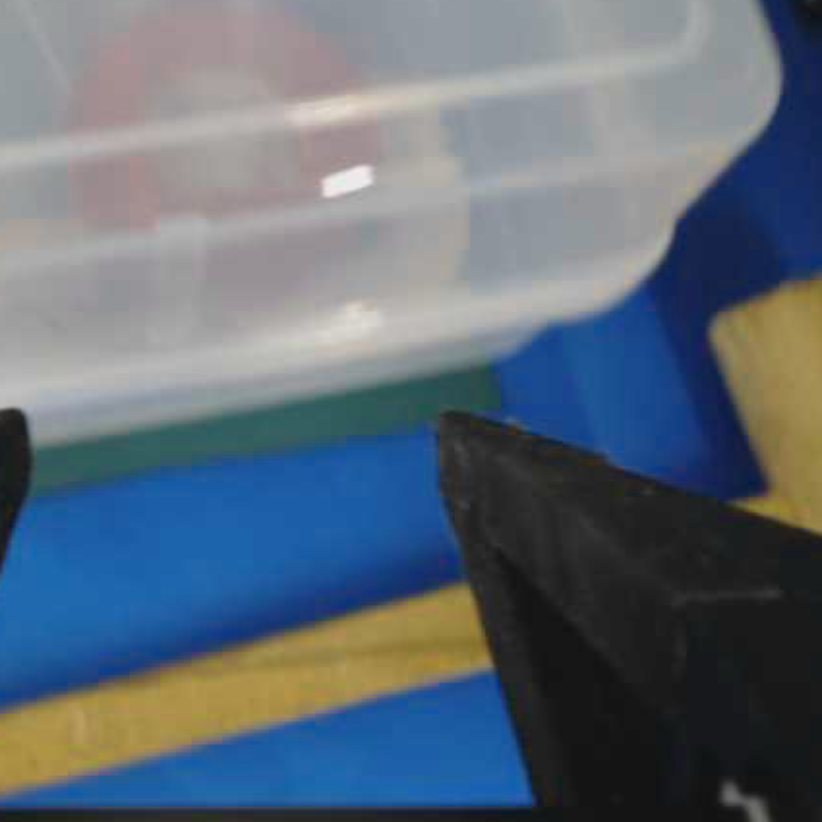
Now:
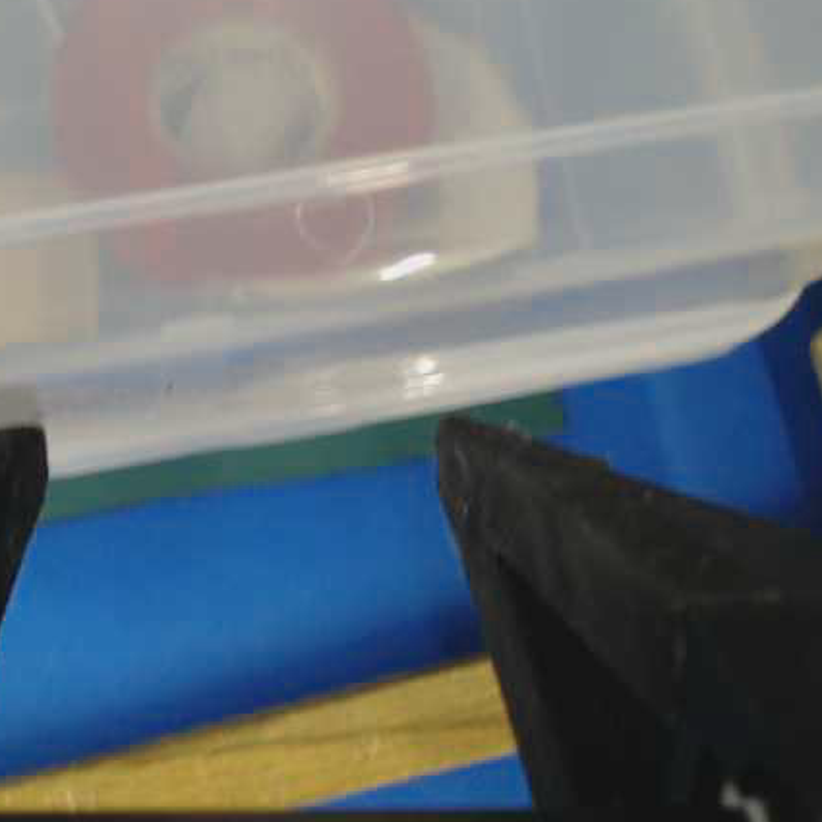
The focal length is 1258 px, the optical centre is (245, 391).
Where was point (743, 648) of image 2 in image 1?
on the gripper
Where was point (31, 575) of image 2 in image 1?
[45, 529]
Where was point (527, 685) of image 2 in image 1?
on the gripper
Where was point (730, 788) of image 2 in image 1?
on the gripper
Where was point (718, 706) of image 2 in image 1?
on the gripper
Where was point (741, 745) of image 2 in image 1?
on the gripper
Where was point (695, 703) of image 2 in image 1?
on the gripper
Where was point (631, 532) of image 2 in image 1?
on the gripper
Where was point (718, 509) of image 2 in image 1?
on the gripper
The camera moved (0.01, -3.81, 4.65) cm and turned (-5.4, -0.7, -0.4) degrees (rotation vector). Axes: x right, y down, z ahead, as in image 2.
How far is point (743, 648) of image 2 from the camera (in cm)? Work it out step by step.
Match in image 1: it moves with the camera, so can't triangulate
Estimated depth ≈ 8.2 cm
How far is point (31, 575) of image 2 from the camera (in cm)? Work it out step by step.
Match in image 1: (45, 529)
Lens distortion: small
Corrected for the turn = (45, 529) rotated by (5.4, 0.7, 0.4) degrees = (61, 408)
Parallax in y = 408 - 575 = -167 px
Pixels from centre = 408 - 391 = 17 px
Depth = (focal length * move down - pixels from centre * move ahead) / parallax = (1258 * (-3.81) - 17 * 4.65) / (-167) = (-4792.98 - 79.05) / (-167) = -4872.03 / (-167) = 29.2 cm
